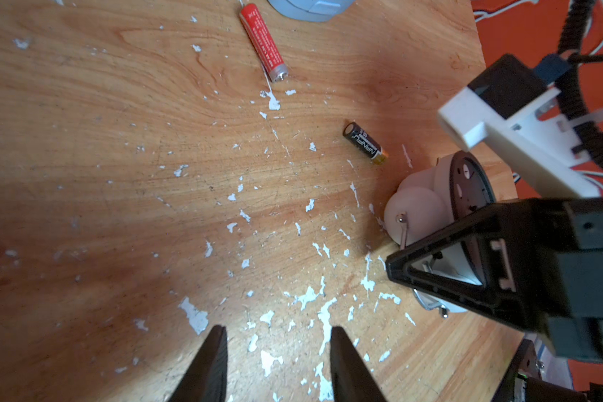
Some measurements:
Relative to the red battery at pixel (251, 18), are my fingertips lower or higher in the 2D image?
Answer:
lower
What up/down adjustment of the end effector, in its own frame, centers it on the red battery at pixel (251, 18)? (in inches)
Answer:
4.6 up
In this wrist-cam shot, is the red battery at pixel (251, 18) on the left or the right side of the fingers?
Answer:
left
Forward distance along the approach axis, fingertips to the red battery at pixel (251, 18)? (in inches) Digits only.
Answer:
5.4
